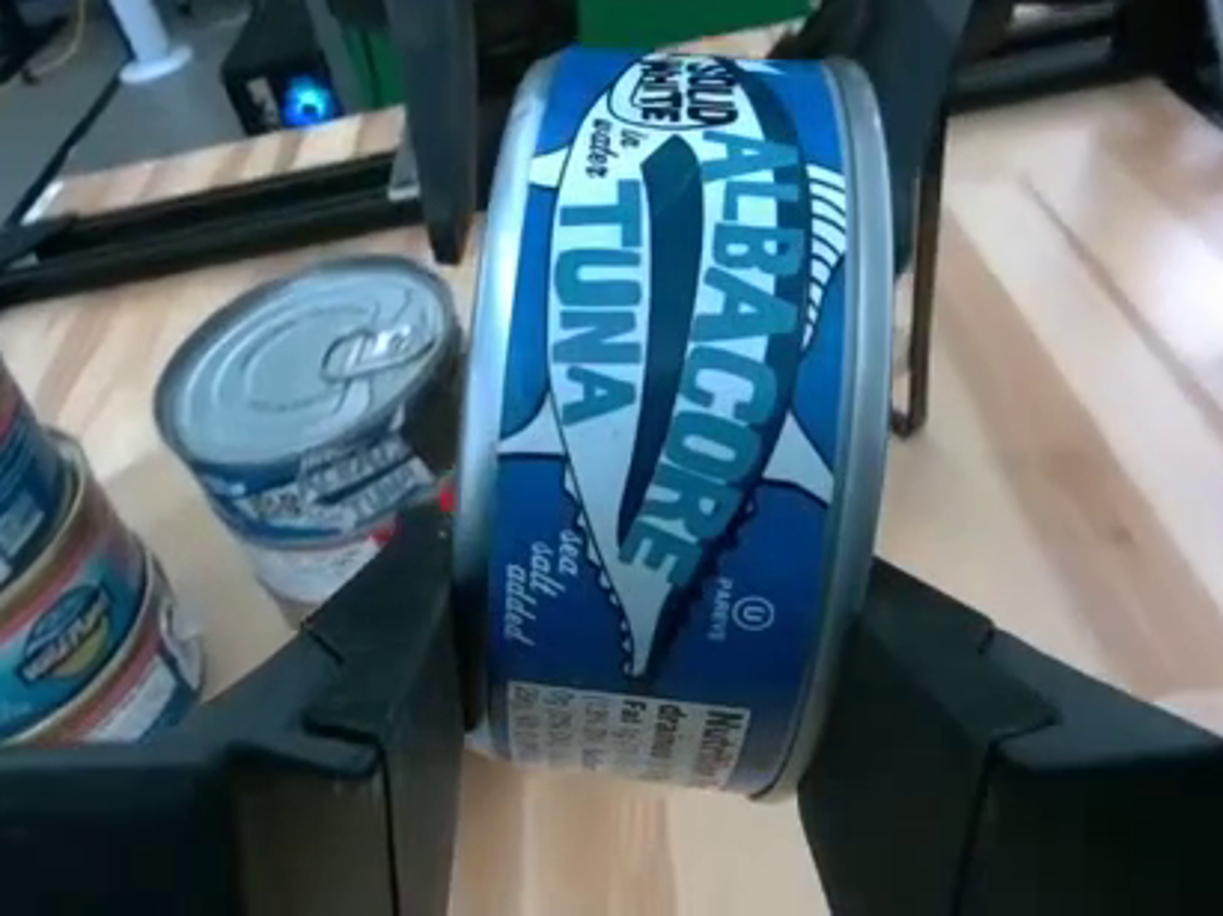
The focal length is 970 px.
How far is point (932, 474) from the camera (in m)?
0.358
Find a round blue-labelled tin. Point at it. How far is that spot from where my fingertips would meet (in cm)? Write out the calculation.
Where the fingertips would meet: at (610, 558), depth ≈ 11.0 cm
Round blue-labelled tin: at (673, 435), depth ≈ 7.5 cm
Ahead = object depth − fingertip depth = 7.5 − 11.0 = -3.5 cm
Right of the fingertips ≈ 0.2 cm
Down from the fingertips ≈ -1.5 cm
Distance = √(ahead² + right² + down²) = √((-3.5)² + 0.2² + (-1.5)²) = 3.8 cm
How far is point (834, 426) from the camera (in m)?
0.074
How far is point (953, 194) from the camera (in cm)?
49.3
